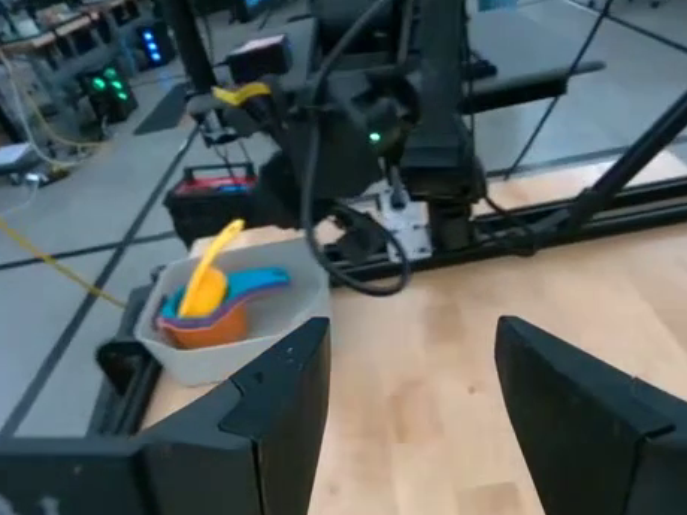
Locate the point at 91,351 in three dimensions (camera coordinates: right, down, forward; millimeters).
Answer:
(-985, 370, 1940)

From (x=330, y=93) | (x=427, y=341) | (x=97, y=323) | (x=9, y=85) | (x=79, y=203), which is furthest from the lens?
(x=9, y=85)

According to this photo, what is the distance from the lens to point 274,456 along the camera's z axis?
0.066 metres

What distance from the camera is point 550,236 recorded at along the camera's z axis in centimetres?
57.0

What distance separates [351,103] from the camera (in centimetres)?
32.0

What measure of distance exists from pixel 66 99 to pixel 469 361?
460.0cm

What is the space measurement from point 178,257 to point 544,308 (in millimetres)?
2131

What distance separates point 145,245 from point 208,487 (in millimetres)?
2698

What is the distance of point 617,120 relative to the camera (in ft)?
8.500

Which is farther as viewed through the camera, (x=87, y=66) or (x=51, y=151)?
(x=87, y=66)

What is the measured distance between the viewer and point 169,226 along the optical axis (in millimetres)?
2666

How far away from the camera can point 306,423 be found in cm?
8.3

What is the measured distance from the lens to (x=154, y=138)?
395.3 centimetres

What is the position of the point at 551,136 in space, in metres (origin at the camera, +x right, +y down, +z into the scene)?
(1.155, -0.670, 2.619)

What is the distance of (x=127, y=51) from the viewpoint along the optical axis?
5.052 metres

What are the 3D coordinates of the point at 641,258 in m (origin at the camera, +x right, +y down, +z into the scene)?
(0.339, 0.002, 0.530)

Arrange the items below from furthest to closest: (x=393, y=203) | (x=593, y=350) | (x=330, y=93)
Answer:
(x=393, y=203) → (x=593, y=350) → (x=330, y=93)

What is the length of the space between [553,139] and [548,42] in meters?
1.760

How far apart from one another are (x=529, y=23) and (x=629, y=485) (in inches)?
50.96

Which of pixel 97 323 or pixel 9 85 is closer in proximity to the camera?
pixel 97 323

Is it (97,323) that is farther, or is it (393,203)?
(97,323)

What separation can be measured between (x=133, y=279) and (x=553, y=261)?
2135 millimetres

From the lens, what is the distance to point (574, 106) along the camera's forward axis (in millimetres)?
2853
